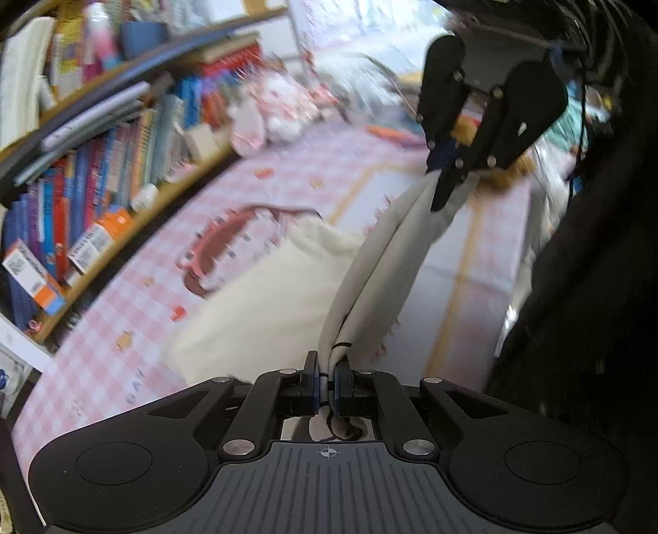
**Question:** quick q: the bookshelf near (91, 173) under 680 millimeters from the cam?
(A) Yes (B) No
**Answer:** (A)

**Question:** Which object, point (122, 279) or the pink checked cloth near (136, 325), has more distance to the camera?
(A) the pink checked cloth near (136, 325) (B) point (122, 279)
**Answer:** (B)

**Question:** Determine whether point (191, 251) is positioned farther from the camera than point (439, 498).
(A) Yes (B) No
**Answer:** (A)

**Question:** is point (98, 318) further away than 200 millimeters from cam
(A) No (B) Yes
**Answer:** (B)

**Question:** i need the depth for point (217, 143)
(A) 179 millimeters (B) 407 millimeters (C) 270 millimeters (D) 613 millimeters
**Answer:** (D)

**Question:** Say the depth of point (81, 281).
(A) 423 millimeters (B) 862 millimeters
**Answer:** (A)

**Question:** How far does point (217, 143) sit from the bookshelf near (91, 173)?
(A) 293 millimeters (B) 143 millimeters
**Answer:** (A)

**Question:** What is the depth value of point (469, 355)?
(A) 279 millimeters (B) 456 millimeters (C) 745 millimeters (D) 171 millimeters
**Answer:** (A)

